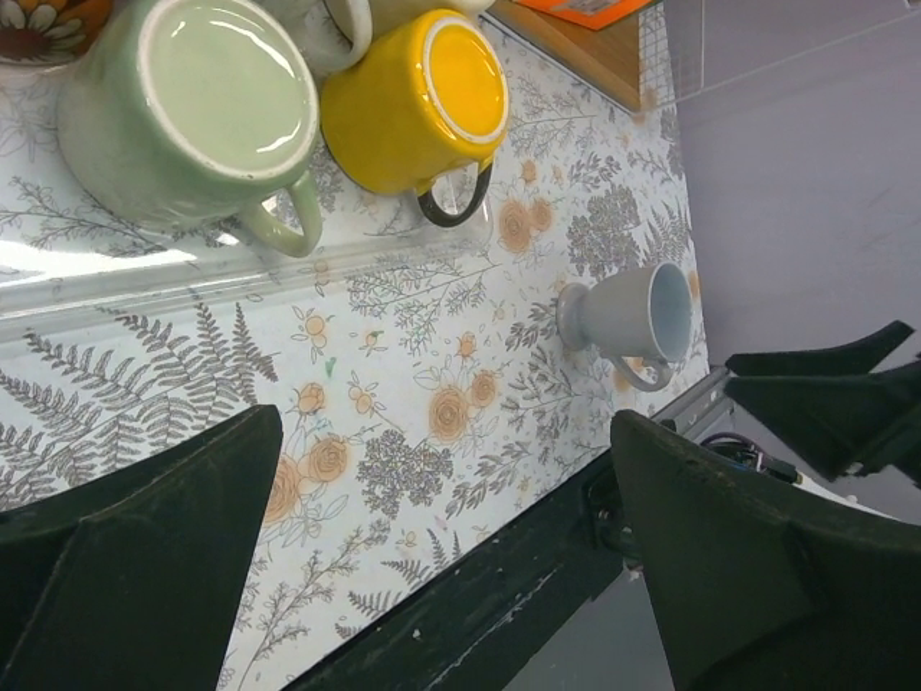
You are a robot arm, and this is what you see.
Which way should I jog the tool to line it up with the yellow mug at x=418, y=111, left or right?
left
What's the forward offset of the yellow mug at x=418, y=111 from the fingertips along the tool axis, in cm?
20.5cm
